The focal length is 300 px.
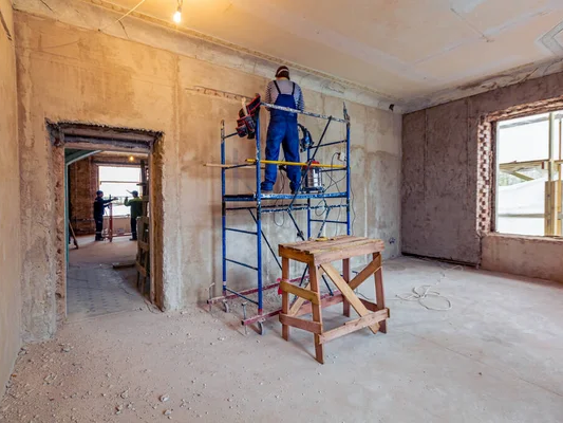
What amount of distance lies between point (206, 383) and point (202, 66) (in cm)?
312

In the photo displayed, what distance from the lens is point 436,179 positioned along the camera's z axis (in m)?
5.41

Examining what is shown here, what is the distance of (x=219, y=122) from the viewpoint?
3.54 m

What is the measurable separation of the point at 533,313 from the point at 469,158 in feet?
8.97

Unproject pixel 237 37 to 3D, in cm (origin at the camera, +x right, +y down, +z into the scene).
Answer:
(-48, -189, 331)

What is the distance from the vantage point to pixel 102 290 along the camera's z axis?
397cm

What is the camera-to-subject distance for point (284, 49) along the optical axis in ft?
11.7

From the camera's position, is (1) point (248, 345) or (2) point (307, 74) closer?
(1) point (248, 345)

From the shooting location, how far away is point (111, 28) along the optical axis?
9.41 ft

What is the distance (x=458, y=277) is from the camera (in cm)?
445

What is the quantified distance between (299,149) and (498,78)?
3338mm

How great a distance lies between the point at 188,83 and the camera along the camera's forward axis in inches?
131

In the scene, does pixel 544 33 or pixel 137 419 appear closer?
pixel 137 419

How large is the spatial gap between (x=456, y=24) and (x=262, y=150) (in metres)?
2.52

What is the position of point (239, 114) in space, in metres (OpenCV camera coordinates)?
(-0.49, -1.12, 3.53)

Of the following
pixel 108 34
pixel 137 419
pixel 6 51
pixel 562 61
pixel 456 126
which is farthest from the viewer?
pixel 456 126

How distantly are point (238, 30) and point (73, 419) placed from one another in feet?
11.3

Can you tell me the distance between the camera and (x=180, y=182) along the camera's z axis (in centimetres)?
327

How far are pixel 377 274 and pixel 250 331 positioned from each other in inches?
49.5

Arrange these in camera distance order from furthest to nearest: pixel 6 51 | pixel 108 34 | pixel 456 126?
pixel 456 126, pixel 108 34, pixel 6 51

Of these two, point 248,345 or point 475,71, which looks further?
point 475,71

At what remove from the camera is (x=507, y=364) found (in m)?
2.17

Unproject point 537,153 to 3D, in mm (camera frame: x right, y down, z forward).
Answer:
(5152, -1159, 6079)
